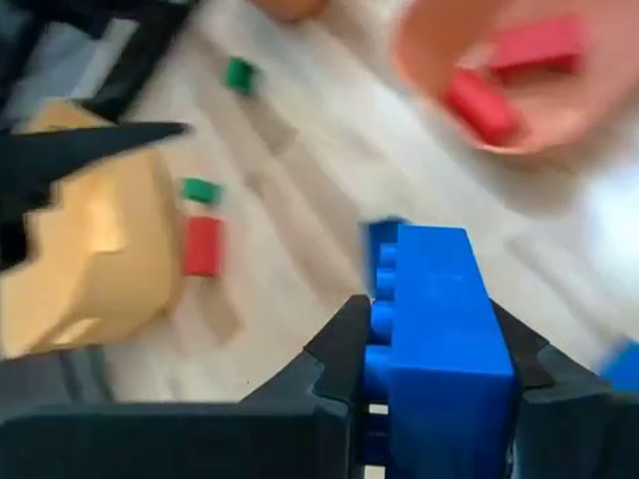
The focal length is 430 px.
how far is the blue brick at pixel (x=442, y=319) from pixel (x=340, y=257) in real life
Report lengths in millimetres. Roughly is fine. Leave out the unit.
315
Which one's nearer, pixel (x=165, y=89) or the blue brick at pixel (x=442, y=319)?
blue brick at pixel (x=442, y=319)
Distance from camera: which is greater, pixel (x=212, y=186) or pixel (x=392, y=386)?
pixel (x=212, y=186)
